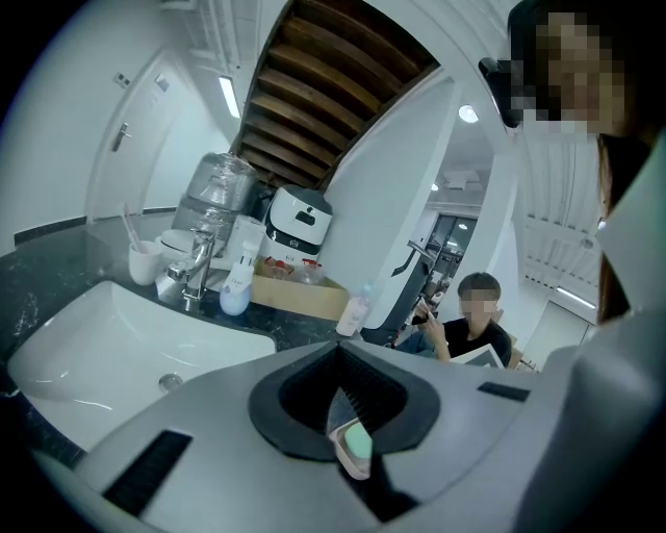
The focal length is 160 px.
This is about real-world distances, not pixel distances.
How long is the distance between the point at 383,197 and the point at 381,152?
0.63 metres

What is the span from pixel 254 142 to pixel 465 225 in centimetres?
683.3

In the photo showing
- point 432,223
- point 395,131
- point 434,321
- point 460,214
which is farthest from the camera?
point 432,223

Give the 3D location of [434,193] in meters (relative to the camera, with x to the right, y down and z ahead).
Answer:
(3.869, -2.761, 5.239)

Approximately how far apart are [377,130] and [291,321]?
217.3 centimetres

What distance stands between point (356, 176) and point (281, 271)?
126.1cm

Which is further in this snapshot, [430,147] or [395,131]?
[395,131]

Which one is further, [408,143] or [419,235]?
[419,235]

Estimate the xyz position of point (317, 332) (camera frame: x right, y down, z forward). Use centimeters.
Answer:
(-4.9, 19.5, 42.1)

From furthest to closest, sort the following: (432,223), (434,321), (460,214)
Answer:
(432,223), (460,214), (434,321)

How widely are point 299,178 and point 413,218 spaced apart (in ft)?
6.18

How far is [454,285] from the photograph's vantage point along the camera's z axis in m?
1.15

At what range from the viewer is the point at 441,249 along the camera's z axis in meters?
5.61

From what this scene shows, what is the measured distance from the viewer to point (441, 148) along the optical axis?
72.5 cm

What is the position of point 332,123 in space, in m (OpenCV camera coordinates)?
(-0.030, -1.527, 1.371)

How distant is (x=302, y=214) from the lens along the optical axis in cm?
122.7

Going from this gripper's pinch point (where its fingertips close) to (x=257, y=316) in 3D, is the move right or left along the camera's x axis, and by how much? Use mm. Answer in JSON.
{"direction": "left", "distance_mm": 205}

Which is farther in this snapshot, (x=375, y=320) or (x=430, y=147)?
(x=375, y=320)

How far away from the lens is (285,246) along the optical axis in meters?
1.24

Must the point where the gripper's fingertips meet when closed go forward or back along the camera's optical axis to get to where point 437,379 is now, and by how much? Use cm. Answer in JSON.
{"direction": "back", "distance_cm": 6.2}

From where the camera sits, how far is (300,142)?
1.58m

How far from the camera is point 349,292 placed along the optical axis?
999mm

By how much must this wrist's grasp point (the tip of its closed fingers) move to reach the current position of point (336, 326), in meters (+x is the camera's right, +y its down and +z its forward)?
(-0.003, 0.154, 0.388)

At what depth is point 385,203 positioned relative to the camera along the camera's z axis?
98.0 centimetres

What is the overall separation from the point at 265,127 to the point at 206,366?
218.2 cm

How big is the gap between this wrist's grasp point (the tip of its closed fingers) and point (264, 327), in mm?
308

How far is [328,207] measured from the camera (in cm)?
138.0
